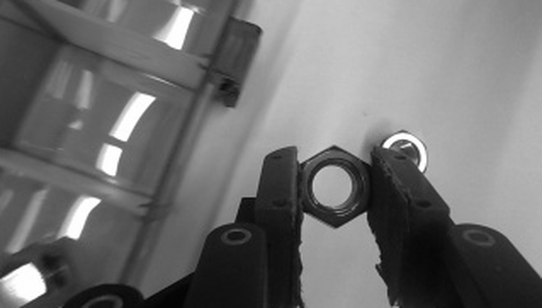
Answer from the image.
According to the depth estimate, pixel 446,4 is 17.1cm from the camera.
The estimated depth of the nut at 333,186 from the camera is 15.7cm.
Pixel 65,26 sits 13.2cm from the camera.
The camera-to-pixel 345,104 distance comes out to 16.2cm.
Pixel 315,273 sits 15.3cm from the camera.
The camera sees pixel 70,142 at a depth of 15.1cm.
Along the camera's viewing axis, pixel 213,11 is 16.1cm out.
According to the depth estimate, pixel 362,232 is 15.6cm from the camera.
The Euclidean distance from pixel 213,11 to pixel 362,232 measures 11.5cm.
